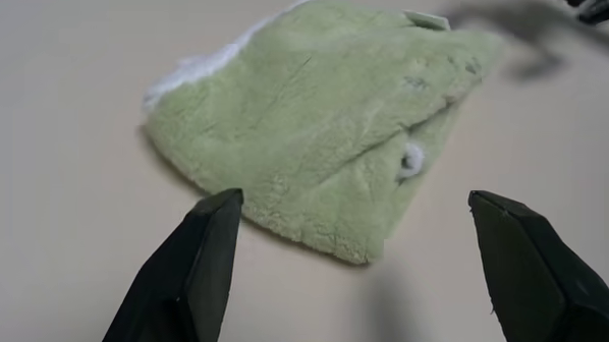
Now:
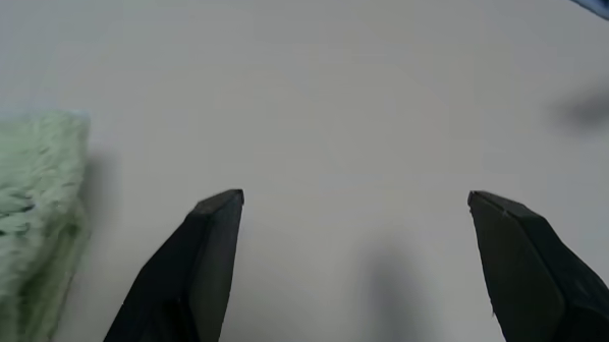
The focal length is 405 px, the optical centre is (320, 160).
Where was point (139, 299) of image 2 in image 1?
on the gripper
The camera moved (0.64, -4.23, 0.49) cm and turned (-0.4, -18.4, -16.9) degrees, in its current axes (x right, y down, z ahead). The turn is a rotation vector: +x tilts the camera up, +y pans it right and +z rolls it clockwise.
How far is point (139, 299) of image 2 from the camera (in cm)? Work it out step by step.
In image 1: it moves with the camera, so can't triangulate
Depth ≈ 6.8 cm
